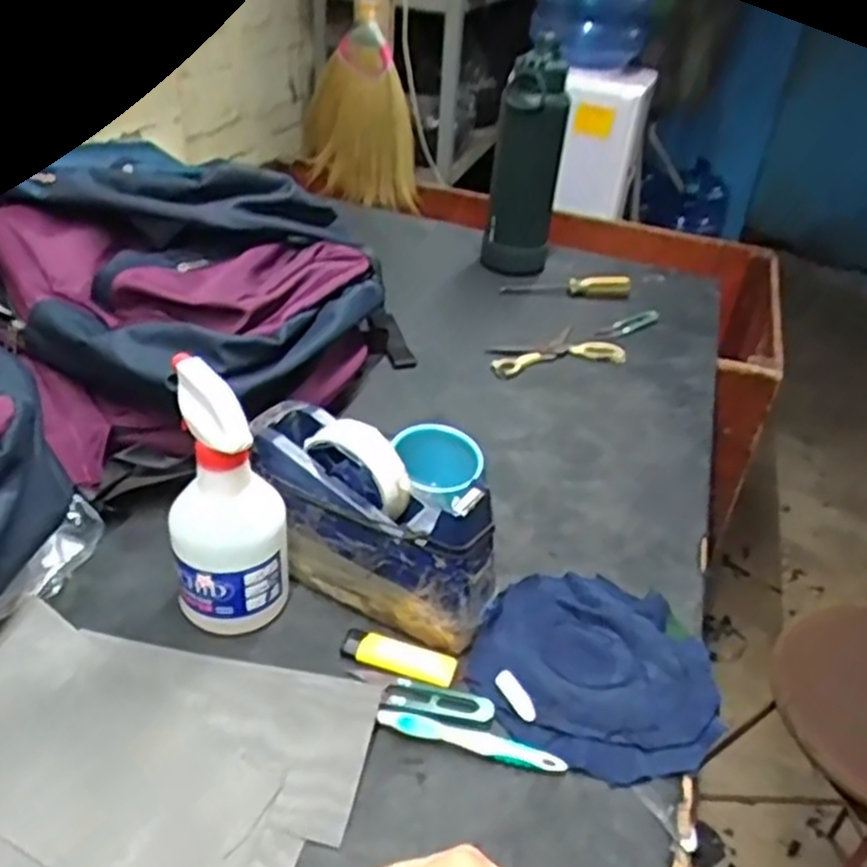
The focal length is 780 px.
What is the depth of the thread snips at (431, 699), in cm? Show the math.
Edges: (383, 691), (495, 713)
Actual size ≈ 7.6 cm
Apparent size = √((495 - 383)² + (713 - 691)²) = 114 px
Distance = focal length · actual size / apparent size = 780 · 7.6 / 114 = 52.0 cm
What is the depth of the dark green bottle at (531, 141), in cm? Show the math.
Edges: (546, 34), (509, 274)
Actual size ≈ 32.8 cm
Apparent size = √((546 - 509)² + (274 - 34)²) = 243 px
Distance = focal length · actual size / apparent size = 780 · 32.8 / 243 = 105.3 cm
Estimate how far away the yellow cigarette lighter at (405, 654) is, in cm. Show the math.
Edges: (343, 640), (454, 674)
Actual size ≈ 8.2 cm
Apparent size = √((454 - 343)² + (674 - 640)²) = 116 px
Distance = focal length · actual size / apparent size = 780 · 8.2 / 116 = 55.1 cm
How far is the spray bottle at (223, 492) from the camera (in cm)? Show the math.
Edges: (207, 363), (216, 634)
Actual size ≈ 18.7 cm
Apparent size = √((216 - 207)² + (634 - 363)²) = 271 px
Distance = focal length · actual size / apparent size = 780 · 18.7 / 271 = 53.8 cm
